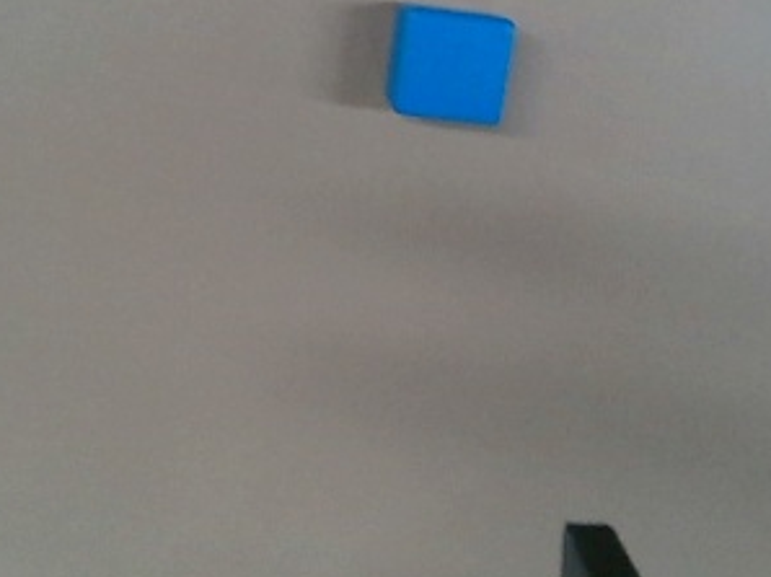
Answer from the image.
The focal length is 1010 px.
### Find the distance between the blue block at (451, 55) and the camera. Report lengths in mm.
about 460 millimeters

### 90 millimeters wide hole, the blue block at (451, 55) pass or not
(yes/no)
yes

